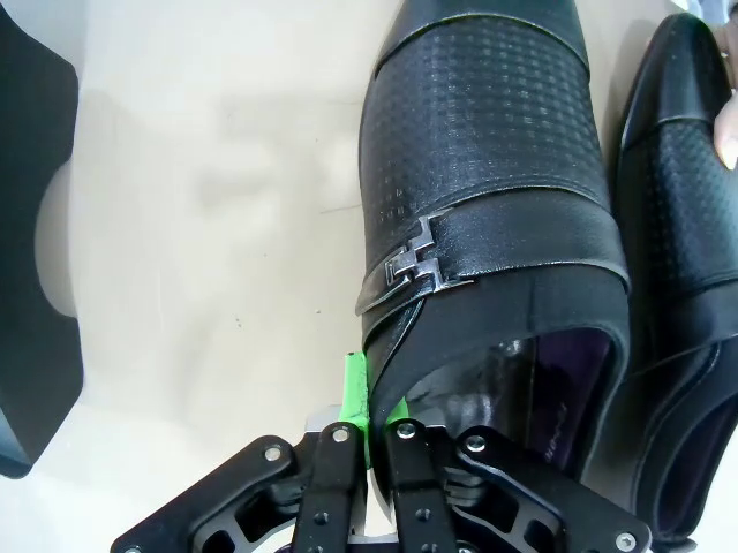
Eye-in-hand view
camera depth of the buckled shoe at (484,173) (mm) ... 110
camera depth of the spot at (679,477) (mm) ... 125
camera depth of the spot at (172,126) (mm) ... 159
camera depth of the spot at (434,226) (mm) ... 111
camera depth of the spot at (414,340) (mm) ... 107
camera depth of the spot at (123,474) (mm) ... 199
